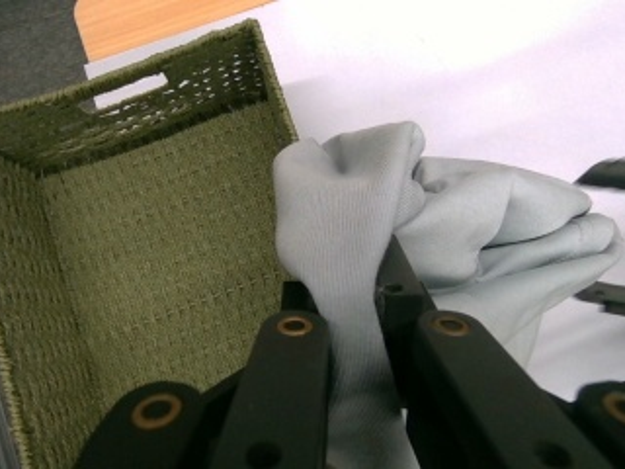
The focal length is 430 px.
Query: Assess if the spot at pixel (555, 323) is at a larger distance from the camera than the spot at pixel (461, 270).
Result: Yep
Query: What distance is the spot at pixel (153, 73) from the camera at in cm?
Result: 34.3cm
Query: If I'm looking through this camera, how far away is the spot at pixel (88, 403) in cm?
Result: 38.0cm
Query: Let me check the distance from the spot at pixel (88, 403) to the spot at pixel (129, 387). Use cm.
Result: 3.7cm
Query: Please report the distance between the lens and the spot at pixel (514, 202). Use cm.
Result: 15.6cm
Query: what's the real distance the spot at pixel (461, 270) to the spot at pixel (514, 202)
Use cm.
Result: 3.2cm
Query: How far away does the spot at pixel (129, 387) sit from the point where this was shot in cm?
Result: 40.3cm
